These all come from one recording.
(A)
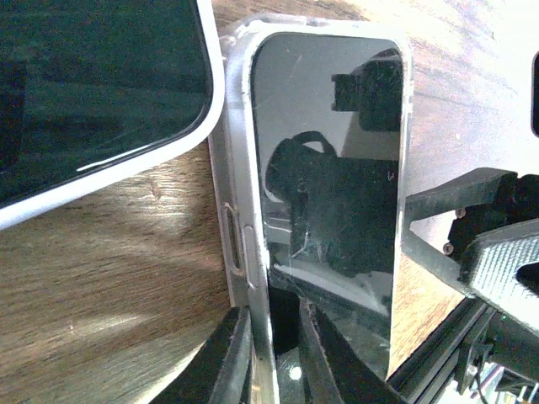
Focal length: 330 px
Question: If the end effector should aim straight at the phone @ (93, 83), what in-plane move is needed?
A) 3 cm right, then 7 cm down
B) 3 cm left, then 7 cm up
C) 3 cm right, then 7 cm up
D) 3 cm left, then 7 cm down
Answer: B)

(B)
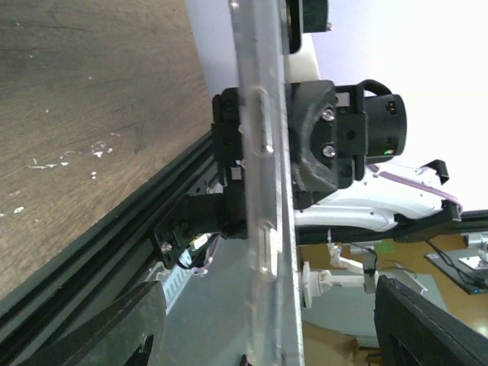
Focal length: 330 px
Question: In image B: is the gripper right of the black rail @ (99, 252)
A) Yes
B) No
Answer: A)

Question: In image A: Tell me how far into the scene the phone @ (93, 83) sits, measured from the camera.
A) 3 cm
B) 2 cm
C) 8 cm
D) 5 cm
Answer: D)

